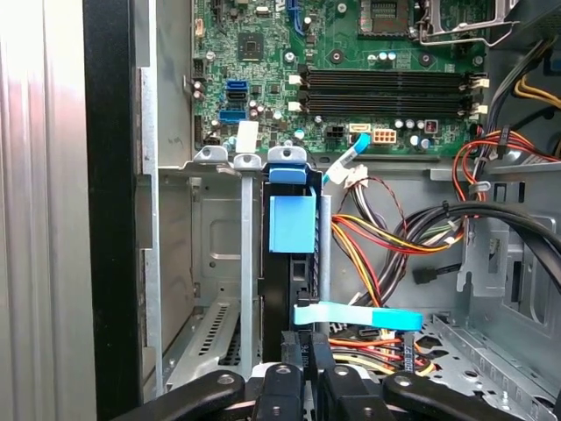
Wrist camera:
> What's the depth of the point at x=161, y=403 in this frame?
9.0cm
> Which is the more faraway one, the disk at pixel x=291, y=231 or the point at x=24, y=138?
the point at x=24, y=138
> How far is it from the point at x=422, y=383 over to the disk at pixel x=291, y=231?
8.1cm
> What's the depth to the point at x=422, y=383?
10.2cm
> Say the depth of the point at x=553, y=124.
30.3cm
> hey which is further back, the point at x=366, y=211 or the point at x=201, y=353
the point at x=366, y=211
